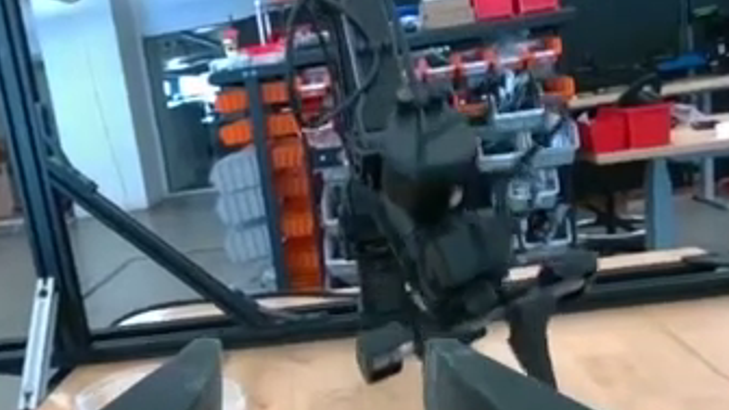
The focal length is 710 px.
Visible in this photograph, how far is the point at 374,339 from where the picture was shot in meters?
0.50

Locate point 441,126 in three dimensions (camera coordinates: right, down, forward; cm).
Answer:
(5.0, -5.3, 50.1)

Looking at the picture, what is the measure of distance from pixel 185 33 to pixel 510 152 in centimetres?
330.0

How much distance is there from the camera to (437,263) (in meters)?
0.49

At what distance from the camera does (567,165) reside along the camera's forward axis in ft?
7.76

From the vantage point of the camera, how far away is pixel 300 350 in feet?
2.39

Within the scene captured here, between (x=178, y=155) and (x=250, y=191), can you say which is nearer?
(x=250, y=191)

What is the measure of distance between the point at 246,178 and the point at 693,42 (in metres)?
2.81

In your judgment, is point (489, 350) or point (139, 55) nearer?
point (489, 350)

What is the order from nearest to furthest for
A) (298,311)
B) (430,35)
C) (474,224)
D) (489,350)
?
(474,224) < (489,350) < (298,311) < (430,35)

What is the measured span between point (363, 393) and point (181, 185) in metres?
4.58

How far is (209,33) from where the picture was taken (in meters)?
4.94

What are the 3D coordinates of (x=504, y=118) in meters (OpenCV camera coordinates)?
(0.415, -0.262, 2.268)

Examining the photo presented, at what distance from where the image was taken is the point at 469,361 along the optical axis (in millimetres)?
98

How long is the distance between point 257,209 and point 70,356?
1992mm

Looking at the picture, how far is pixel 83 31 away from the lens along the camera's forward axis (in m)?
4.82

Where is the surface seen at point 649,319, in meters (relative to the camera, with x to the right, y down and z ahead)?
(0.267, 0.111, 0.712)

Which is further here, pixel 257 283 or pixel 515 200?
pixel 257 283

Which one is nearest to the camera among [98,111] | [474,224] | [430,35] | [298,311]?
[474,224]

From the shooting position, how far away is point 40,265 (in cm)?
73.4

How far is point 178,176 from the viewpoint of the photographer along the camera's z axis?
16.293 ft

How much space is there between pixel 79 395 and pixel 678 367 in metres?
0.54

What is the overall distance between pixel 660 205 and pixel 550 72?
2.308 ft
